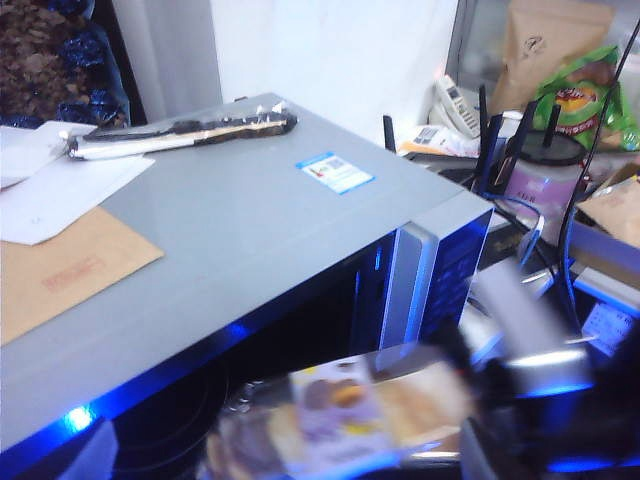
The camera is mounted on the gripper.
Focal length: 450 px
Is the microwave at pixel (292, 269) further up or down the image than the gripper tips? up
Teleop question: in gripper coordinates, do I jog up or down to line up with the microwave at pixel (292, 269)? down
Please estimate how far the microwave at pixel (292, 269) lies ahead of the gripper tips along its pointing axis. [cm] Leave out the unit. 19.6
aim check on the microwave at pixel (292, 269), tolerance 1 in no
